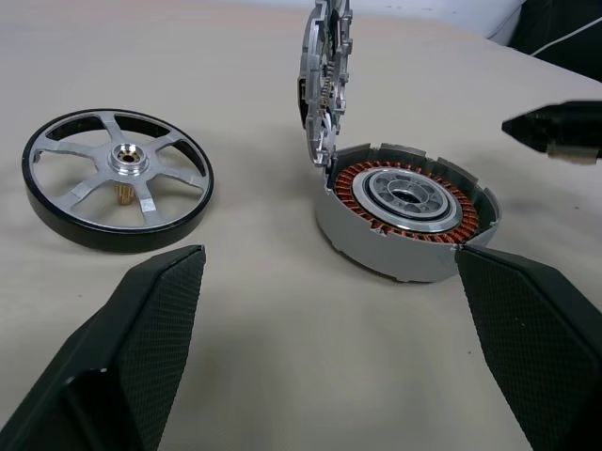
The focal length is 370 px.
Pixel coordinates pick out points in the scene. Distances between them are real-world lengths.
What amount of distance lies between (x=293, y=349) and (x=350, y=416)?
31 mm

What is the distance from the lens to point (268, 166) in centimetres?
23.8

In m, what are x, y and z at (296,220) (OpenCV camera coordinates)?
(-0.004, -0.004, 0.203)

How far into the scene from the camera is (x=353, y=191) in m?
0.194

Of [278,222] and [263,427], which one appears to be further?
[278,222]

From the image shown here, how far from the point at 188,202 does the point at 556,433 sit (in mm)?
171

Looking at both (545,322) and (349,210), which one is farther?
(349,210)

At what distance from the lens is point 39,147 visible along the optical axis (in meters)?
0.163

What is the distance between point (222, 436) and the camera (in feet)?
0.351

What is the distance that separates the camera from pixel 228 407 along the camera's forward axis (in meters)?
0.115

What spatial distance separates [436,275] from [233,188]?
120 mm

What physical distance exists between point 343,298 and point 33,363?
11.8cm

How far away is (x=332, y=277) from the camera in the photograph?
0.574ft

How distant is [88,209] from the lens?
0.179 metres

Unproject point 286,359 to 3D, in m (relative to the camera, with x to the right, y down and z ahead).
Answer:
(-0.006, 0.049, 0.136)

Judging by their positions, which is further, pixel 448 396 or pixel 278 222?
pixel 278 222

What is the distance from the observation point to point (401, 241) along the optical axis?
0.162 meters

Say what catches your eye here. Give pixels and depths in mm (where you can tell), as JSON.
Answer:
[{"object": "lid", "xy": [324, 81]}, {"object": "spoked rotor", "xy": [117, 179], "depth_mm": 165}, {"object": "motor housing", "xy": [405, 211], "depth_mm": 181}]
